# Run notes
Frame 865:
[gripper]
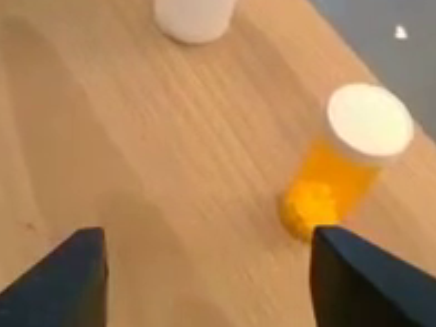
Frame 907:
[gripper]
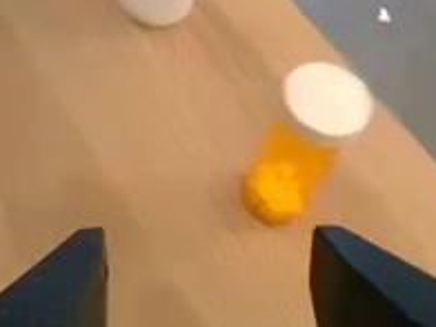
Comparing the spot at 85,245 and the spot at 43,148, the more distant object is the spot at 43,148.
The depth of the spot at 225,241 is 250 mm.
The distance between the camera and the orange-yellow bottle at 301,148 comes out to 218 mm.
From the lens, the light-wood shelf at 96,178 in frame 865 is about 256 mm away.
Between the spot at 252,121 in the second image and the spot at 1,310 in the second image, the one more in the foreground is the spot at 1,310 in the second image.
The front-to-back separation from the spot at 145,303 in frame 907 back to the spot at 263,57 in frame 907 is 66 mm.
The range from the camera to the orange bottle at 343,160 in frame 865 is 220 mm.
